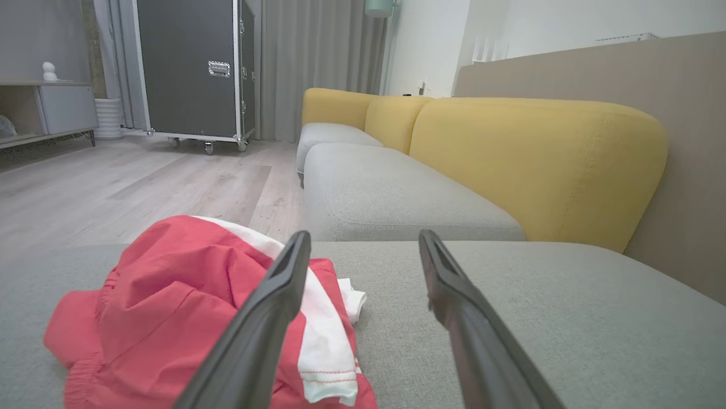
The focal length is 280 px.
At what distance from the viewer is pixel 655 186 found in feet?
2.319

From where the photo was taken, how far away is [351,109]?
2643mm

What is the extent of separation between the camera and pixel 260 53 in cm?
303.8

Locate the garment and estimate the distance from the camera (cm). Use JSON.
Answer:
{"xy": [170, 295], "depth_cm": 16.3}

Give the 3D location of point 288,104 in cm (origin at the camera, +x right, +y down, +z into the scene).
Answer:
(-88.6, -134.2, 328.6)

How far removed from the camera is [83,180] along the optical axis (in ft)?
4.884

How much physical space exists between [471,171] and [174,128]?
229.6 cm

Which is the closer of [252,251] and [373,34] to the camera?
[252,251]

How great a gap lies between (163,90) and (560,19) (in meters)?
2.614

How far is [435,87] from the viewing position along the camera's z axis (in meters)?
2.004

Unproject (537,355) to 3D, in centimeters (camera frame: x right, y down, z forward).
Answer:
(16.6, 13.1, 25.8)

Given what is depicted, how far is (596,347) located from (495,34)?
2000 millimetres

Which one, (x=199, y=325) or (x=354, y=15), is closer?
(x=199, y=325)

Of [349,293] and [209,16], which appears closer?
[349,293]

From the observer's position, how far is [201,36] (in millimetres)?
1990

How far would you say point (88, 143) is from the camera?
2.235m

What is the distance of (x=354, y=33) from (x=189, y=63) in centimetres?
190.9

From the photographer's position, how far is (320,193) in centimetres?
80.9
